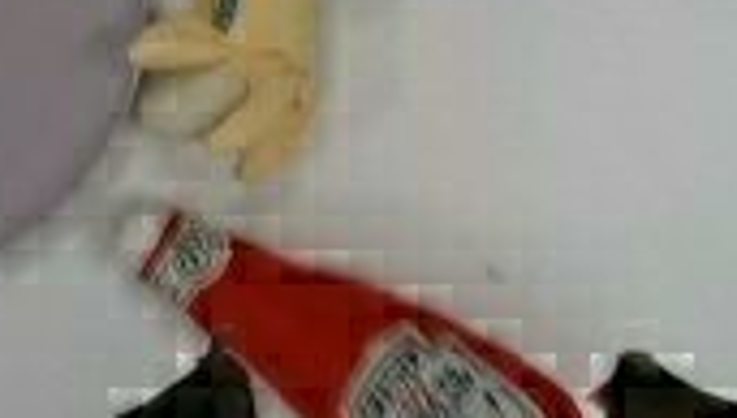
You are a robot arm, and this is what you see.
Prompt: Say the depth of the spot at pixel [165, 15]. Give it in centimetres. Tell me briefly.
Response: That's 56.0cm.

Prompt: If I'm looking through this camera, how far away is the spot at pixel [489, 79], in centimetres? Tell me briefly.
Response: Maybe 58.8cm.

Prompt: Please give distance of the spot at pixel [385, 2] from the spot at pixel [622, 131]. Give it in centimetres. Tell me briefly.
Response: Somewhere around 11.7cm.

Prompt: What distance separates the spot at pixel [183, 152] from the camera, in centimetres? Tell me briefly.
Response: About 56.5cm.

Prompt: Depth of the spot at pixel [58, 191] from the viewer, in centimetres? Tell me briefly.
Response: 55.2cm or so.

